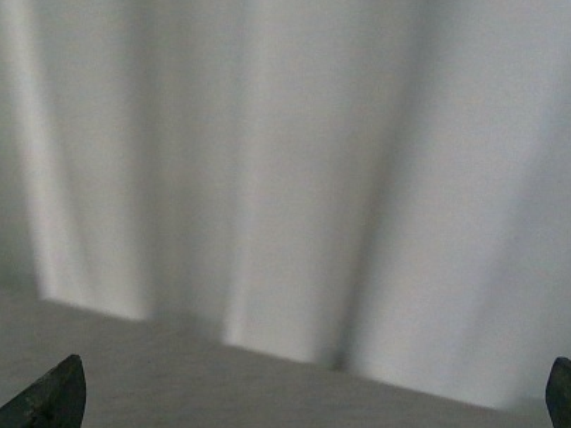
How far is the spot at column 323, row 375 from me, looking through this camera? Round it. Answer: About 51 cm.
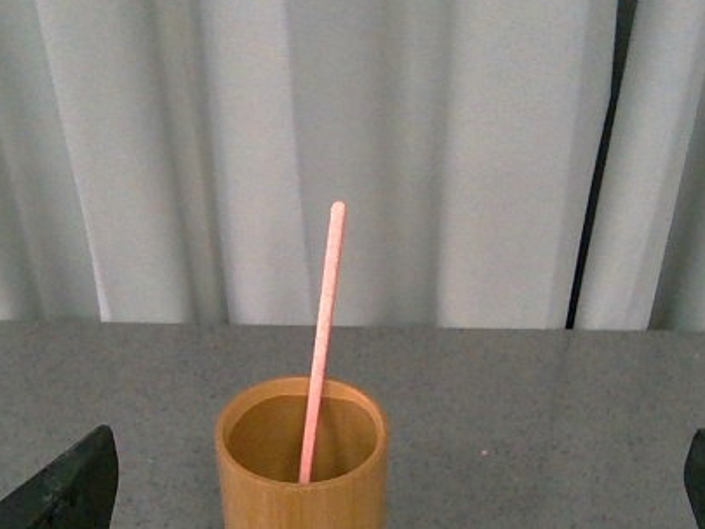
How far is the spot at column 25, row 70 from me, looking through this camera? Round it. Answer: About 59 cm.
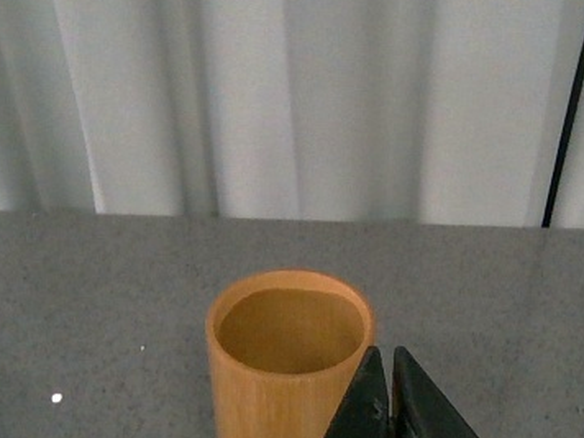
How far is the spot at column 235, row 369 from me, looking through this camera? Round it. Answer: About 29 cm.
